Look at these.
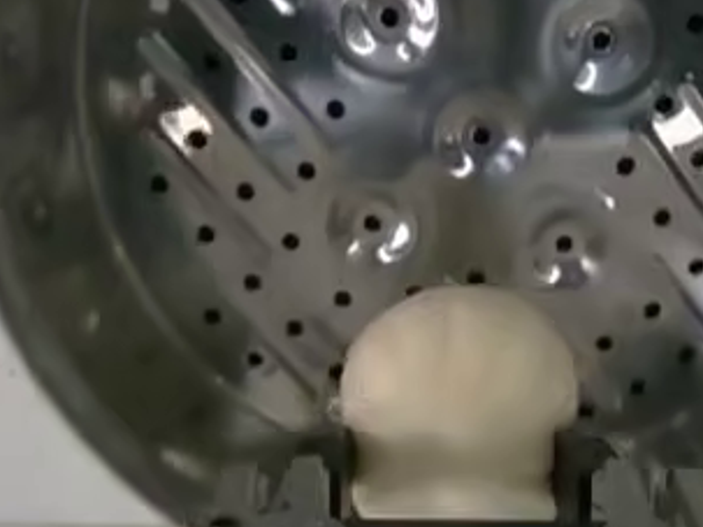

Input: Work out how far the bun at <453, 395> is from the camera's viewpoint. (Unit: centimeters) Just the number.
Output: 22.5
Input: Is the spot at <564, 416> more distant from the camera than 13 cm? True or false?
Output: True
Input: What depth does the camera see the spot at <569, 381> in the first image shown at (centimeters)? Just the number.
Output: 23.2
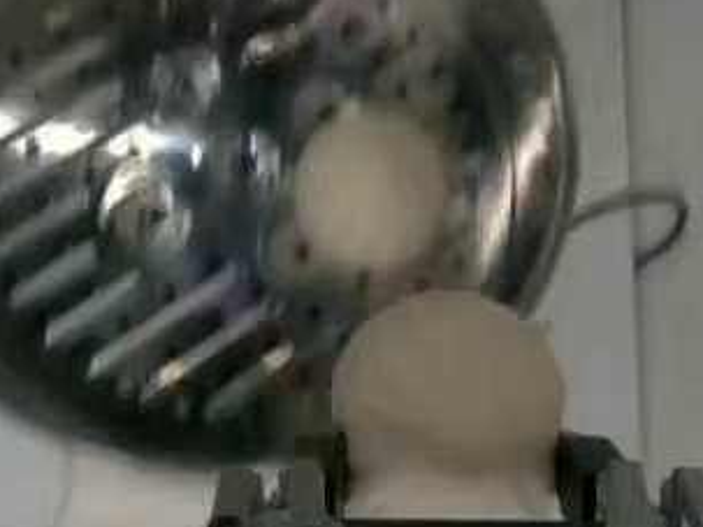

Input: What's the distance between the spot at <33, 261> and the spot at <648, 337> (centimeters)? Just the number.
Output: 42.1
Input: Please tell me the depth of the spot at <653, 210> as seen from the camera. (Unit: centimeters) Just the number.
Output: 58.3
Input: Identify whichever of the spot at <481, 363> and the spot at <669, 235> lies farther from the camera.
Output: spot at <669, 235>
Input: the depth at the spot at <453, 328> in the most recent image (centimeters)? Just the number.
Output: 23.4
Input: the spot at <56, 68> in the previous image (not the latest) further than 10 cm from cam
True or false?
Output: True
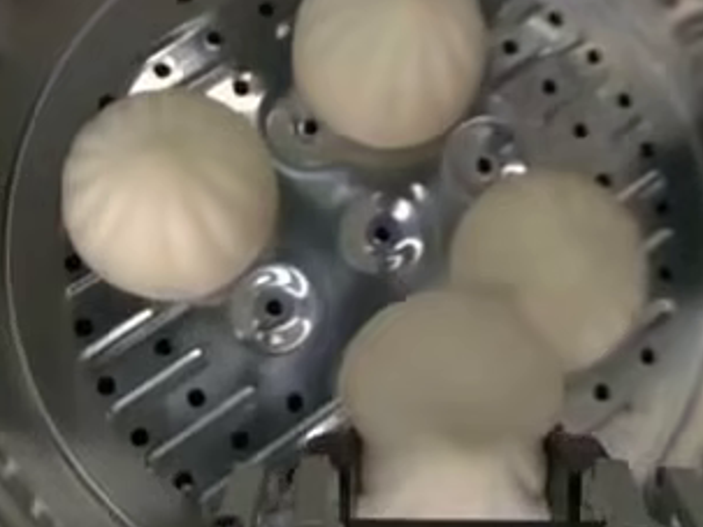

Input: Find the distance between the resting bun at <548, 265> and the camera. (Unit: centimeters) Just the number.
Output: 25.7
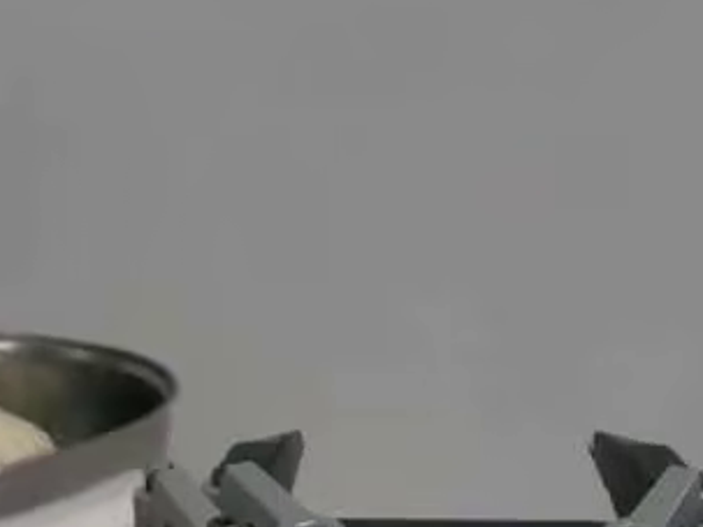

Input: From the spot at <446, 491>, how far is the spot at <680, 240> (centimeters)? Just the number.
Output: 25.5
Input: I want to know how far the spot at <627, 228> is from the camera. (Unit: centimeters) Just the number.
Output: 51.1
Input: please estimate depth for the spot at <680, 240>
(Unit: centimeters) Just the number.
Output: 49.7
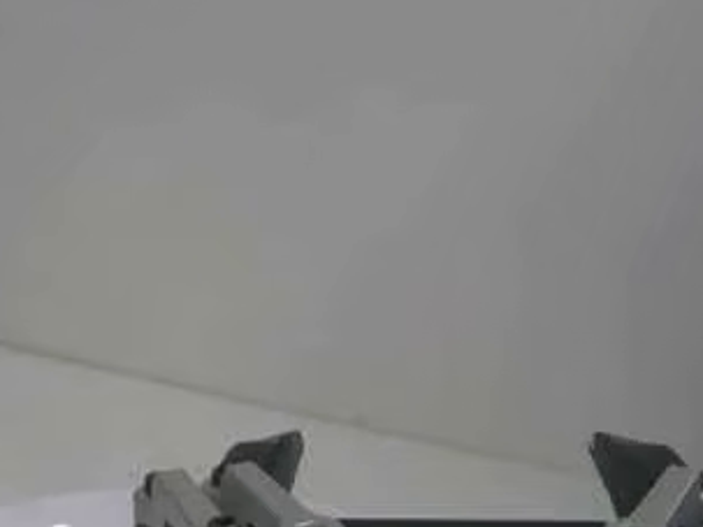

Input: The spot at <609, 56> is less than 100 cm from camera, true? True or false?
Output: True
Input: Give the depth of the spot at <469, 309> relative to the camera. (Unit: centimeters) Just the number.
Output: 56.3
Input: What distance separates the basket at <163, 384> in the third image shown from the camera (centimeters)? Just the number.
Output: 29.7
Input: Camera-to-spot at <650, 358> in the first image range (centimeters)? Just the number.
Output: 29.1
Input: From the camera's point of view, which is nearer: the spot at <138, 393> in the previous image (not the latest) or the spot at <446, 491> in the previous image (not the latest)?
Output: spot at <138, 393> in the previous image (not the latest)
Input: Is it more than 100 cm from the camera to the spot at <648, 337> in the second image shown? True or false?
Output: False
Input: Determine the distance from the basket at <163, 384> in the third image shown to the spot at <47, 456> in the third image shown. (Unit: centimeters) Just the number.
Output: 4.6
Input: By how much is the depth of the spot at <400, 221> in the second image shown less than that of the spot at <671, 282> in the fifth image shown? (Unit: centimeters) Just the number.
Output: 18.6
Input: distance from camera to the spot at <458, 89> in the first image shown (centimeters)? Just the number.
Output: 26.5
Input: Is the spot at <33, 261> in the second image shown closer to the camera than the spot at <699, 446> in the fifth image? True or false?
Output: True
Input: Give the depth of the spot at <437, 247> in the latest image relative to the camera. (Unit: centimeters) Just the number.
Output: 55.9
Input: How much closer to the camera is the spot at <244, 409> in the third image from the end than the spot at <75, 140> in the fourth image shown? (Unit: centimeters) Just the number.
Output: 41.1
